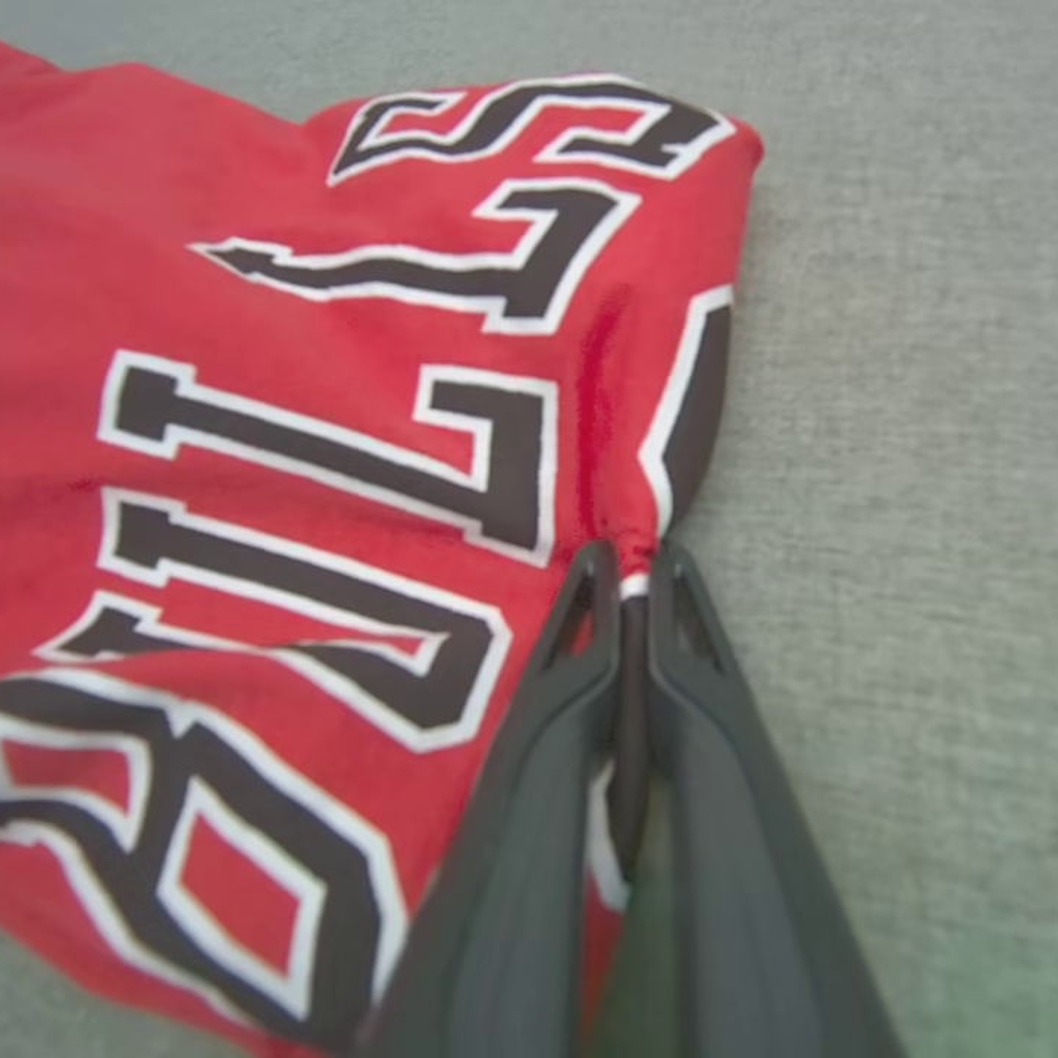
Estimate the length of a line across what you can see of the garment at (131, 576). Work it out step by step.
Real span ≈ 13.1 cm
Edge pixels: (3, 923), (299, 124)
Span in the image = √((299 - 3)² + (923 - 124)²) = 852 px
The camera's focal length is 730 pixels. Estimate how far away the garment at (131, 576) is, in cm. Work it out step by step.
Distance from the camera = focal length · real span / span in the image = 730 · 13.1 / 852 = 11.2 cm
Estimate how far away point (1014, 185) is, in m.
0.13
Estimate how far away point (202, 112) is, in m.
0.14
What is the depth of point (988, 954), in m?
0.07
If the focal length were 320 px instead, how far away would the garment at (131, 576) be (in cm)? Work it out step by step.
Distance from the camera = focal length · real span / span in the image = 320 · 13.1 / 852 = 4.9 cm
